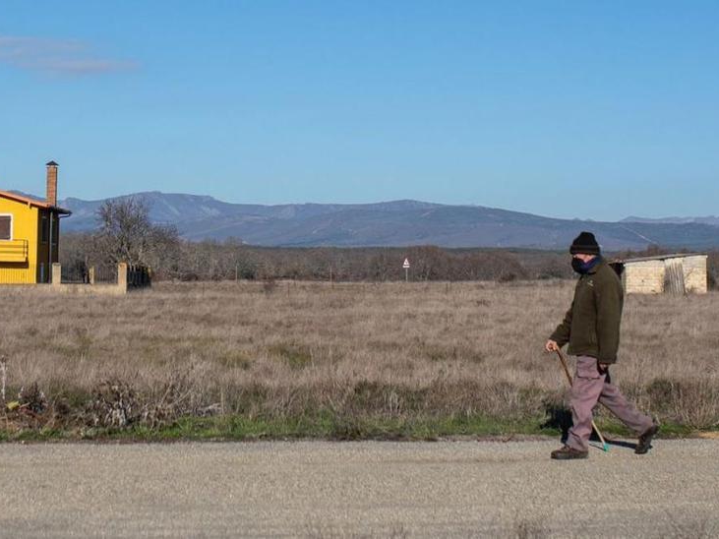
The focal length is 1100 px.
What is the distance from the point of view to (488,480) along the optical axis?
7.67 meters

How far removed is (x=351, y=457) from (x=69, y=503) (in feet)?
7.72

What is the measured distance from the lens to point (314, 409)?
1108cm

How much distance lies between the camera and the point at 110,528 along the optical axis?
6289mm

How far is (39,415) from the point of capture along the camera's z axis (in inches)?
374

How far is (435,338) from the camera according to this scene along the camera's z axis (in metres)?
23.9

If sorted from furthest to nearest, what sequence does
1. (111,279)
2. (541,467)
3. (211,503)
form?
(111,279) → (541,467) → (211,503)

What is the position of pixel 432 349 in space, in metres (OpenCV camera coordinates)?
(1.37, 1.52, 21.06)

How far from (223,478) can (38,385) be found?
404 centimetres

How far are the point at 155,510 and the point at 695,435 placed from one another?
516cm

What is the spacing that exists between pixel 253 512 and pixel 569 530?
188cm

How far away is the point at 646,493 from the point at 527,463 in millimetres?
1088

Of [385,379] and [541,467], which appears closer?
[541,467]

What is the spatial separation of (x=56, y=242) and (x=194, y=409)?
1760 inches

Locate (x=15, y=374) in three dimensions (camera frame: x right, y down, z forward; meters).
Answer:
(-4.16, 1.27, 13.03)

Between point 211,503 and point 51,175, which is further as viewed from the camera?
point 51,175

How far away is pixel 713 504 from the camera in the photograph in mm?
7166

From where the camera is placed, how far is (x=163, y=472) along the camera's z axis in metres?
7.72

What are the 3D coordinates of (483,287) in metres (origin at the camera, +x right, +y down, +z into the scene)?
(6.69, 0.99, 60.33)

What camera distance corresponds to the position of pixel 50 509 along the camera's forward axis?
21.9ft

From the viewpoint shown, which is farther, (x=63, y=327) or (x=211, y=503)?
(x=63, y=327)

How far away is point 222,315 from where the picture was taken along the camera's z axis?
3130cm

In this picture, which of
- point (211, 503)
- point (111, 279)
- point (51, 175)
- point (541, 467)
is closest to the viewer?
point (211, 503)
